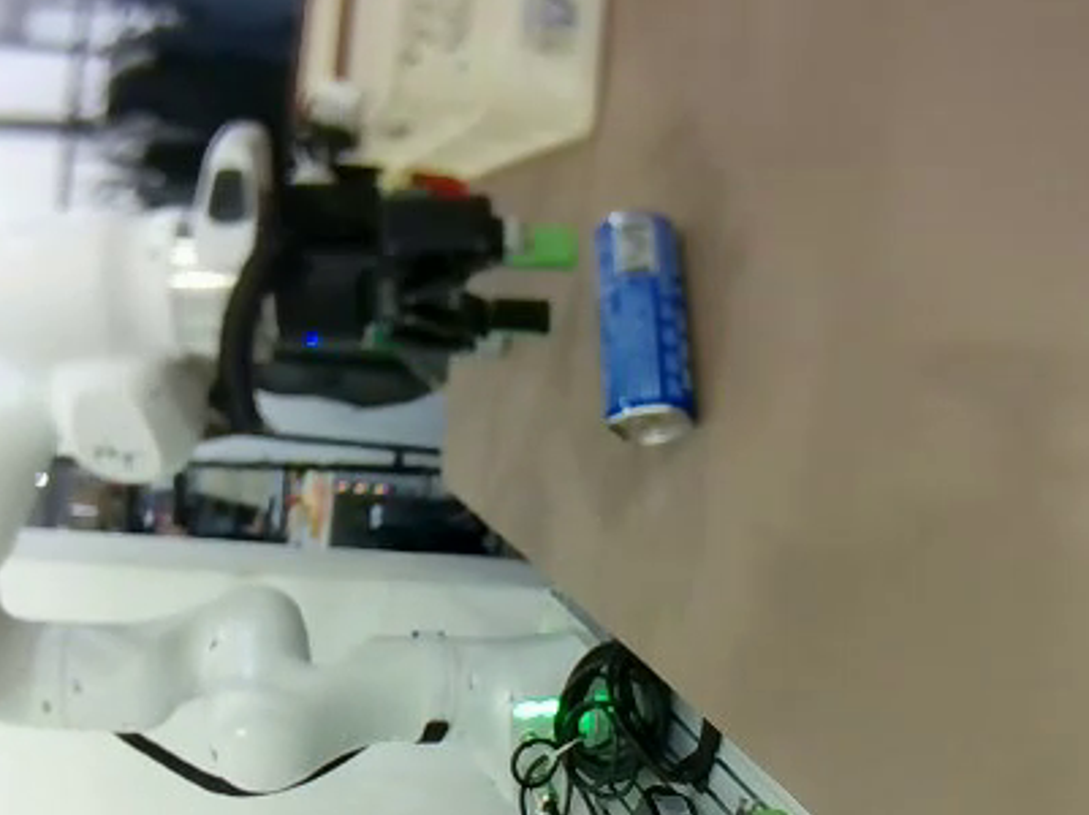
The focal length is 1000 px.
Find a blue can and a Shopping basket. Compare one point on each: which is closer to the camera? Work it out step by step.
Blue can: pixel (644, 327), depth: about 55.7 cm
Shopping basket: pixel (495, 28), depth: about 68.6 cm
Compare the depths: 55.7 < 68.6
Closer: blue can
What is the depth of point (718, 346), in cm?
54.2
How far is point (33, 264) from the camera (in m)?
0.535
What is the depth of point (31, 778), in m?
1.763
